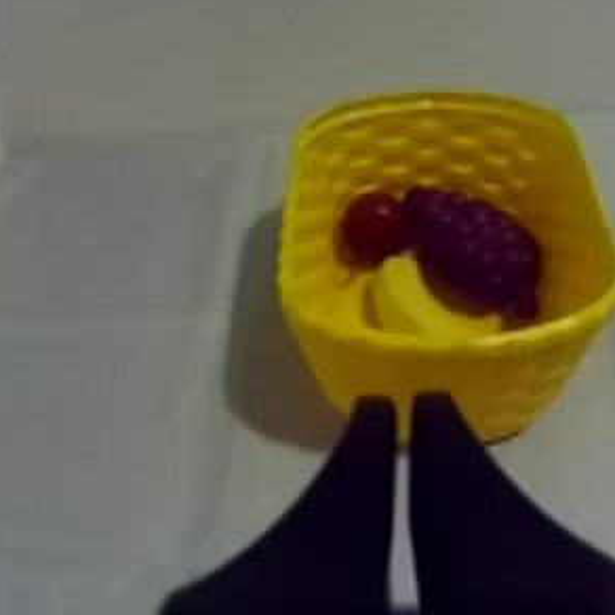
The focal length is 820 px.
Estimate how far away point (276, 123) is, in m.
0.749
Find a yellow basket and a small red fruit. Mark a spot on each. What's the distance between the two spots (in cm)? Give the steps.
Yellow basket: at (474, 144), depth ≈ 59.5 cm
Small red fruit: at (375, 230), depth ≈ 57.9 cm
Gap across the image ≈ 9.6 cm
Depth gap = 59.5 - 57.9 = 1.6 cm
Distance = √(gap across the image² + depth gap²) = √(9.6² + 1.6²) = 9.7 cm
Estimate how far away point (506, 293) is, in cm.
54.3
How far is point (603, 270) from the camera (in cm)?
45.6
